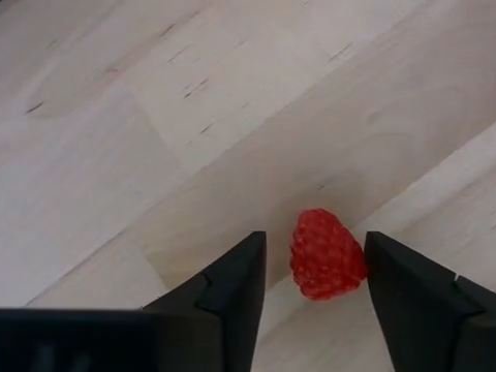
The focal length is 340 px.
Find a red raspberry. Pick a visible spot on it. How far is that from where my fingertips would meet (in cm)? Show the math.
Where the fingertips would meet: at (308, 248), depth: about 11.0 cm
Red raspberry: at (327, 254), depth: about 9.6 cm
Forward = object depth - fingertip depth = 9.6 - 11.0 = -1.4 cm
Right of the fingertips: about 0.4 cm
Down from the fingertips: about 0.0 cm
Distance = sqrt(forward^2 + right^2 + down^2) = sqrt((-1.4)^2 + 0.4^2 + 0.0^2) = 1.5 cm
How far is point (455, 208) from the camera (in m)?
0.105
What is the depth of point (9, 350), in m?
0.035
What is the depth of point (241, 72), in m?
0.109
